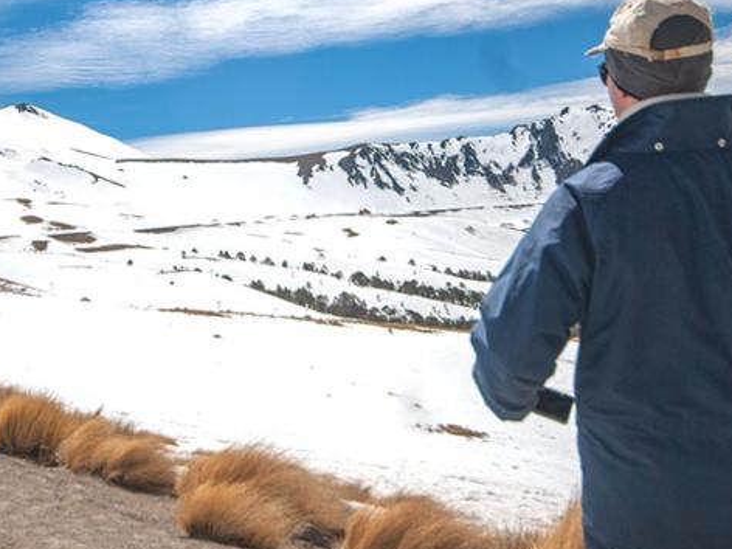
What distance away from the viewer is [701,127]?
2.42 meters

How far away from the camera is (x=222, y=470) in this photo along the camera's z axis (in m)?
7.20

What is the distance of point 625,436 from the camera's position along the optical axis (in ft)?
7.72

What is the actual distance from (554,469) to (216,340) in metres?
12.0

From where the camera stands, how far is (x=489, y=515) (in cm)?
904

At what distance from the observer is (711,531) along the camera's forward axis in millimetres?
2325

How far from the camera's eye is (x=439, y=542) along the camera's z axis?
19.0 feet

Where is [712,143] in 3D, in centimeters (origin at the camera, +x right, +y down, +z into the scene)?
(84, -32, 242)

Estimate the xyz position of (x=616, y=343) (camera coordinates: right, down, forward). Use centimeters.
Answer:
(59, 16, 234)

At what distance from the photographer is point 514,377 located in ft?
7.78

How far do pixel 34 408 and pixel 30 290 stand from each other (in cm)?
3280

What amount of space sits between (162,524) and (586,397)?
471 cm

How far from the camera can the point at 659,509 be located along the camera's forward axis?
2.33m

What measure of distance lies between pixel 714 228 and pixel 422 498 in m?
4.49

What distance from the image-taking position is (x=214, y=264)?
76985mm

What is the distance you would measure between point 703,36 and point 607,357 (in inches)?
32.9

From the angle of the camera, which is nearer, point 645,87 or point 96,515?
point 645,87

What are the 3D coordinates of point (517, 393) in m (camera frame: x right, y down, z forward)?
(0.37, 0.29, 2.41)

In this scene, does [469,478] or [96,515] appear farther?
[469,478]

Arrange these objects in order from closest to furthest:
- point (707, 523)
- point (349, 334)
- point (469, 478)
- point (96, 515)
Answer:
1. point (707, 523)
2. point (96, 515)
3. point (469, 478)
4. point (349, 334)

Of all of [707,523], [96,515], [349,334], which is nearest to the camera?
[707,523]

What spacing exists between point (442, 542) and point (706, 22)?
3.99m

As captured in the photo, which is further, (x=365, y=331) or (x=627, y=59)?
(x=365, y=331)
